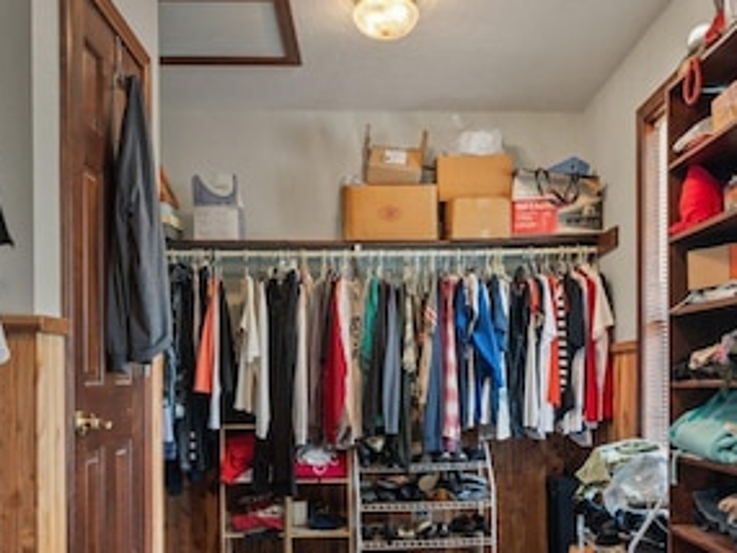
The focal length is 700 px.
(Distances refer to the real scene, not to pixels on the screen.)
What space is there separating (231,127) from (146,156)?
5.82 ft

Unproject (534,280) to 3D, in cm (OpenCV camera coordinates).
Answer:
(83, 3, 346)

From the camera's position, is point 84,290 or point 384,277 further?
point 384,277

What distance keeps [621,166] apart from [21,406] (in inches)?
112

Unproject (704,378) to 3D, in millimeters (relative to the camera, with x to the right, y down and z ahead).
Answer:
(942, 289, 1886)

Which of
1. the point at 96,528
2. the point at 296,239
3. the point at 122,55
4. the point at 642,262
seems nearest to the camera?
the point at 96,528

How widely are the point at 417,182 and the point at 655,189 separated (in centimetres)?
125

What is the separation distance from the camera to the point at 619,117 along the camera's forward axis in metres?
3.47

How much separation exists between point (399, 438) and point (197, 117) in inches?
83.2

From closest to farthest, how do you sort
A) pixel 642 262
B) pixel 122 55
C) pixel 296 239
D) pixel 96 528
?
pixel 96 528 < pixel 122 55 < pixel 642 262 < pixel 296 239

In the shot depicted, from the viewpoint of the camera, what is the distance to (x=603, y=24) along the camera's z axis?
309 cm

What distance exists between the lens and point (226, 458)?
3.44 meters

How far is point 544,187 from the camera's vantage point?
371 centimetres

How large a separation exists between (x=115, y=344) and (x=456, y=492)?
1.97 metres

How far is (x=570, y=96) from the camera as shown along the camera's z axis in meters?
3.86

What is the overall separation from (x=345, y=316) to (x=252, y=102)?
4.41ft

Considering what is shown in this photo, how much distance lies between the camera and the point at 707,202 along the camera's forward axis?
78.9 inches

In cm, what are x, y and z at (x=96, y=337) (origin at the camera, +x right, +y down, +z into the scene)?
(-81, 19, 212)

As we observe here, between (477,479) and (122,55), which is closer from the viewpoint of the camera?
(122,55)

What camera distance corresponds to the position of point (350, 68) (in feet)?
11.5

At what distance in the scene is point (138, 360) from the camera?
7.25 ft

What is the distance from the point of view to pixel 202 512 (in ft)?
12.2

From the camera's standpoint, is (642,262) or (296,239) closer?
(642,262)
